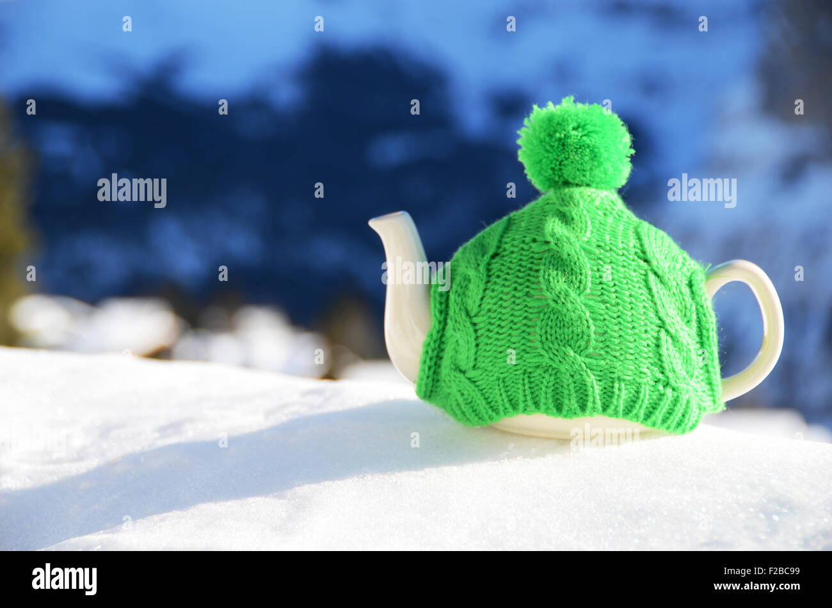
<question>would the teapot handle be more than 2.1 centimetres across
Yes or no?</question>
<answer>Yes</answer>
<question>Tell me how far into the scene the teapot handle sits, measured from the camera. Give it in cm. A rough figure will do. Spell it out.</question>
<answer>Forty-nine centimetres</answer>
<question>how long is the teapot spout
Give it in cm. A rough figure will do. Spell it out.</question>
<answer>Ten centimetres</answer>
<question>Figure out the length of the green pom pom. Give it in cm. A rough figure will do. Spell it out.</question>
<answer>Seven centimetres</answer>
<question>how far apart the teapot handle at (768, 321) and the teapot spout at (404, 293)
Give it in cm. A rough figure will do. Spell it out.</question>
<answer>Twenty-one centimetres</answer>
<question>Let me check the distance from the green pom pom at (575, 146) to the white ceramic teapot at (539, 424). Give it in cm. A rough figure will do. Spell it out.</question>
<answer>Seventeen centimetres</answer>
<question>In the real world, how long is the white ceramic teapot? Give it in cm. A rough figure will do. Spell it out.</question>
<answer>Twenty-four centimetres</answer>
